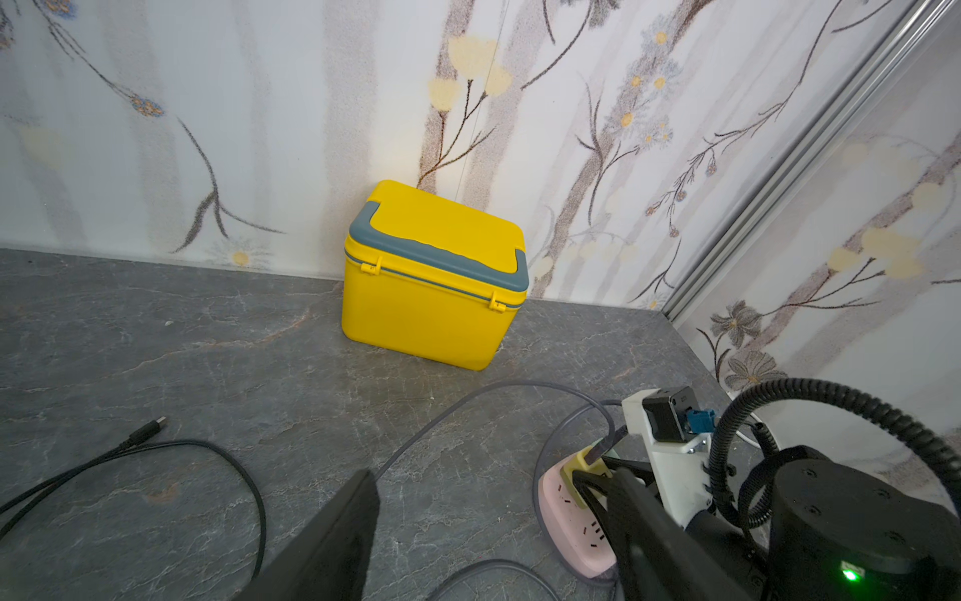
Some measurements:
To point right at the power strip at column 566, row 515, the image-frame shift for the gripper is down.
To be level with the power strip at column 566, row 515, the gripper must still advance 5.8 inches.
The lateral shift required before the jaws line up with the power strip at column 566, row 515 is 3.1 inches to the right.
